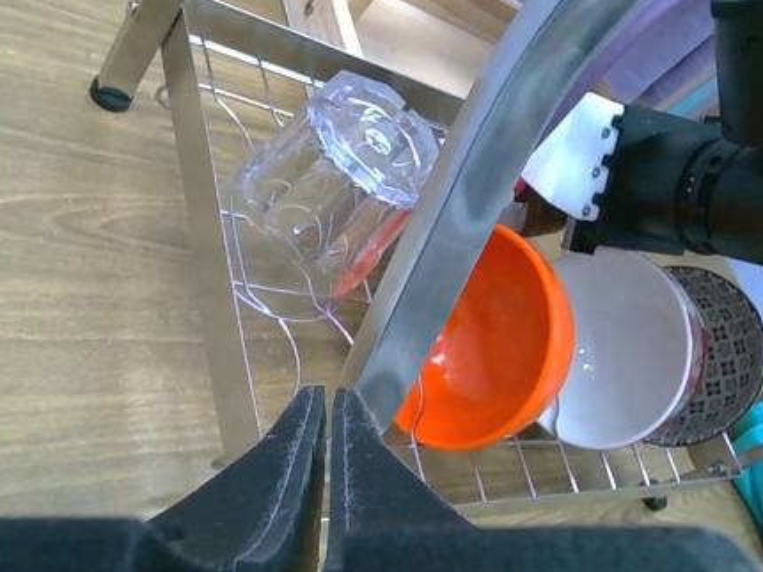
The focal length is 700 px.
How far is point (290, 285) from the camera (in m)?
0.40
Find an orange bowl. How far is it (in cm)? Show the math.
Location: (499, 363)
Endpoints: (453, 451), (549, 267)
Apparent size = √((549 − 453)² + (451 − 267)²) = 208 px
True size ≈ 10.1 cm
Depth = focal length × true size ÷ apparent size = 700 × 10.1 ÷ 208 = 34.0 cm
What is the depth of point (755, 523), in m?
0.60
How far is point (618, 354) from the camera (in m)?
0.39
